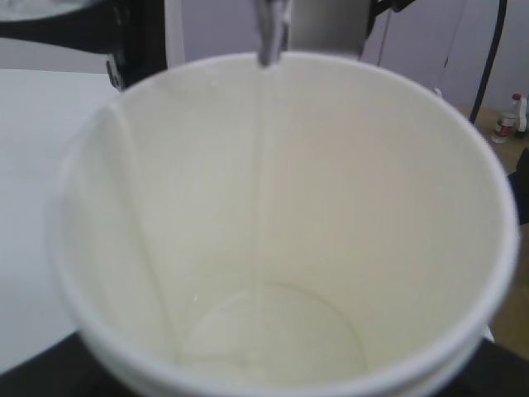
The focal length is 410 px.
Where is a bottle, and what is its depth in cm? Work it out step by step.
Pixel: (506, 123)
Endpoints: (498, 142), (518, 94)
Apparent size = sqrt((518 - 498)^2 + (142 - 94)^2) = 52 px
Physical size: about 19.2 cm
Depth = focal length * physical size / apparent size = 410 * 19.2 / 52 = 151.4 cm
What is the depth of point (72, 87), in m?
0.50
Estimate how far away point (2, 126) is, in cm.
42.5
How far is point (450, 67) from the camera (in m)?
1.37
